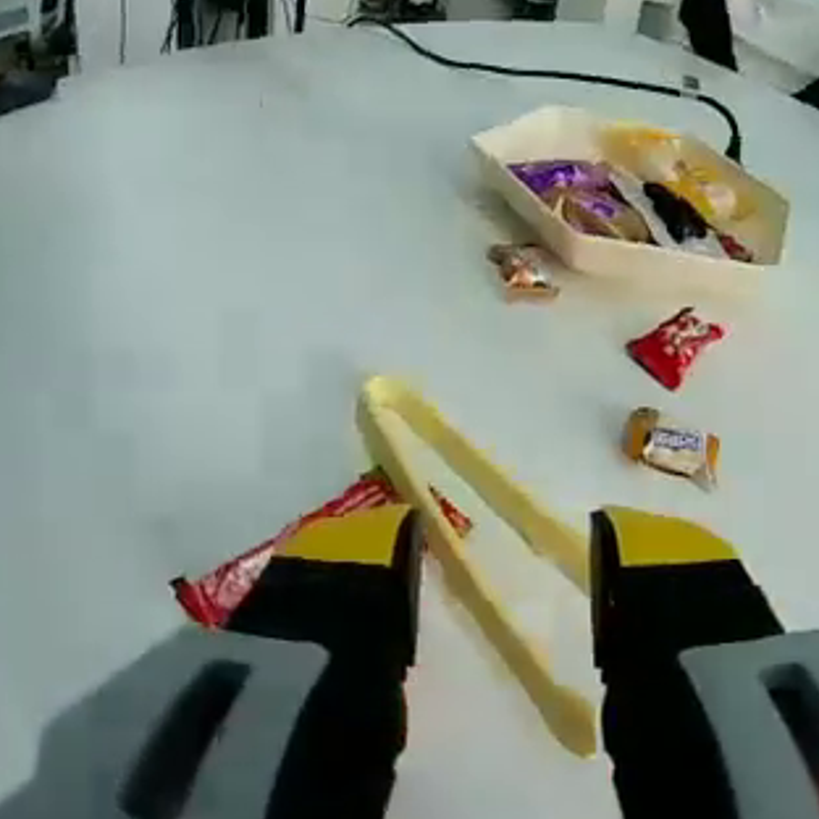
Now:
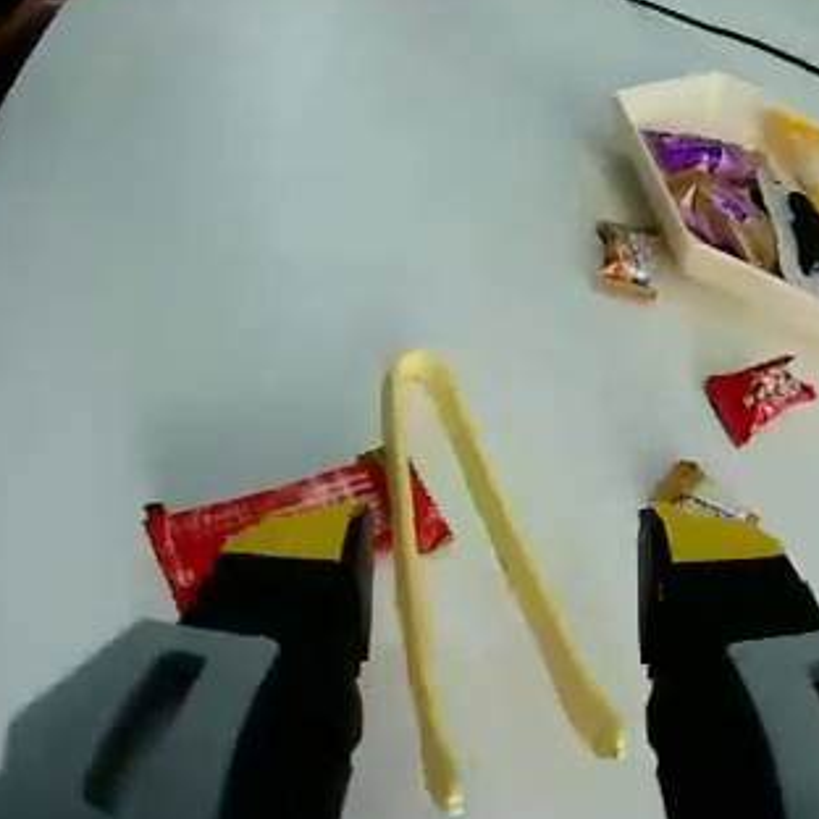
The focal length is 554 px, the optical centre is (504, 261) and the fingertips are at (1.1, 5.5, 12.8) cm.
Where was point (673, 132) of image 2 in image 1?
[527, 162]
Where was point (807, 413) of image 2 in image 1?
[720, 348]
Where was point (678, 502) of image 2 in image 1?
[648, 438]
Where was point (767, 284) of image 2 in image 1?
[652, 254]
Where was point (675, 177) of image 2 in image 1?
[542, 195]
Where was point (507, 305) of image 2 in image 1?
[434, 329]
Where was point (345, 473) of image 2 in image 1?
[355, 492]
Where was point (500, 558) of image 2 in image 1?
[517, 529]
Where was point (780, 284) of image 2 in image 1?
[662, 251]
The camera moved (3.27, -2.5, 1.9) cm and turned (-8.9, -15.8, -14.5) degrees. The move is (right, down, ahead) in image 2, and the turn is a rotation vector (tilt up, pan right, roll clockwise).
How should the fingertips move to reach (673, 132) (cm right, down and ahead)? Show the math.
Same point in image 1: (527, 162)
Lens distortion: too large to triangulate
Depth by eye ≈ 32.0 cm
Right of the camera ≈ 10.3 cm
Down from the camera ≈ -7.8 cm
From the fingertips = (right, down, depth) − fingertips = (10.3, -7.8, 32.0) − (1.1, 5.5, 12.8) = (9.2, -13.3, 19.2) cm
Would the fingertips close on that exact spot? no
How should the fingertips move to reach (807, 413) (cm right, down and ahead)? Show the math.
Same point in image 1: (720, 348)
Lens distortion: too large to triangulate
Depth by eye ≈ 20.6 cm
Right of the camera ≈ 13.0 cm
Down from the camera ≈ 6.6 cm
From the fingertips = (right, down, depth) − fingertips = (13.0, 6.6, 20.6) − (1.1, 5.5, 12.8) = (11.9, 1.1, 7.8) cm
Would the fingertips close on that exact spot? no
